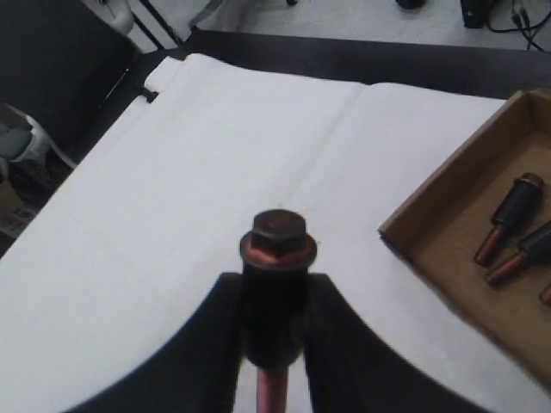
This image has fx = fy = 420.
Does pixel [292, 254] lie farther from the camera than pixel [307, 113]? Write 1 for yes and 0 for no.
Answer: 0
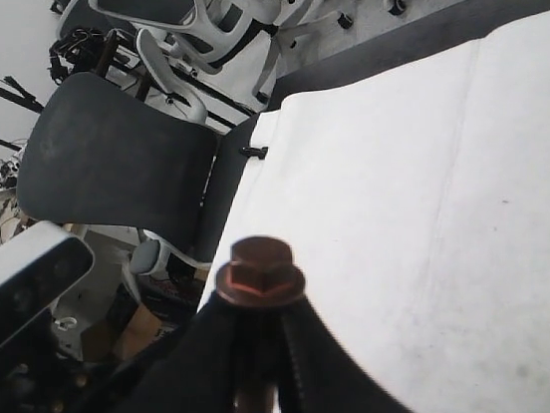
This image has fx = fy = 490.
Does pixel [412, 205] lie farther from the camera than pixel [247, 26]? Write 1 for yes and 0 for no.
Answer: 0
